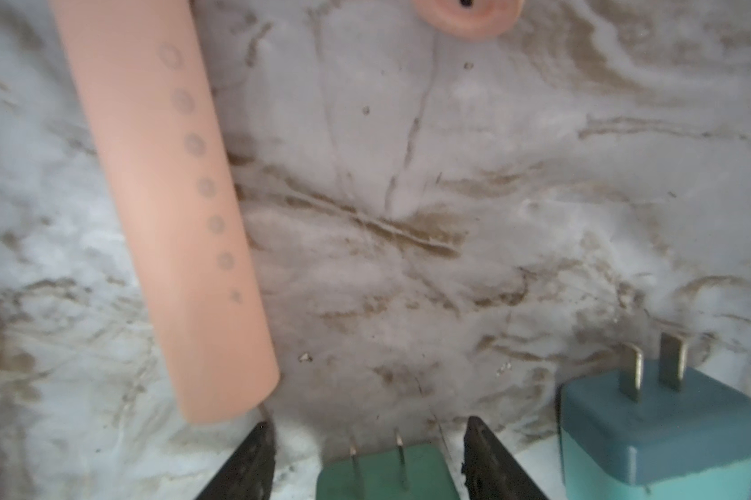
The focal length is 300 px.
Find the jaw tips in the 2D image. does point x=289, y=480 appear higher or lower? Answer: In the 2D image, point x=289, y=480 appears lower than the jaw tips.
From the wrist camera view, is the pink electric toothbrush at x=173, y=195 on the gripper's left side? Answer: yes
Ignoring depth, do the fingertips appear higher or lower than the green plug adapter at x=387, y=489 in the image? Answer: The fingertips are higher in the image.
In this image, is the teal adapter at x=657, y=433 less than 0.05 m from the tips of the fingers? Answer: no
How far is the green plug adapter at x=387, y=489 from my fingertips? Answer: I estimate 14 mm.
